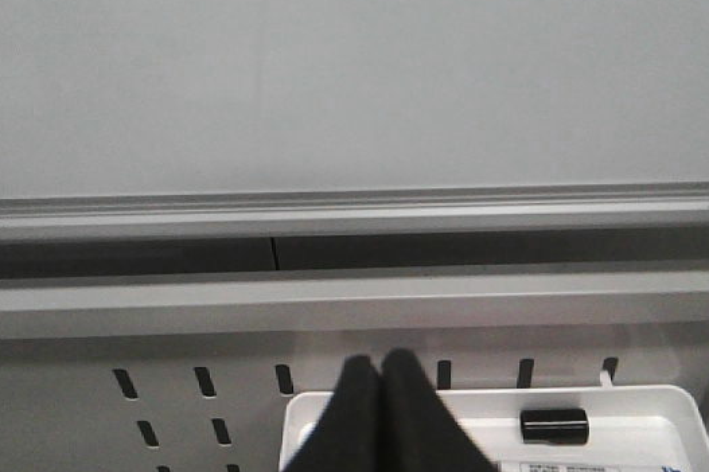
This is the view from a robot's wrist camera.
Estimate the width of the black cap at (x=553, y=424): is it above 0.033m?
No.

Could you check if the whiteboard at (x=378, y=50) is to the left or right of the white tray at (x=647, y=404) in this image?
Left.

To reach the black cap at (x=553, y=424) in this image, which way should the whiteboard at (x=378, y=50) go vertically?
Down.

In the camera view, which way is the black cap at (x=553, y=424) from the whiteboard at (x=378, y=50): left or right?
Right.

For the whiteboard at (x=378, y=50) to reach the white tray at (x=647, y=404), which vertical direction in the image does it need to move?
Down.

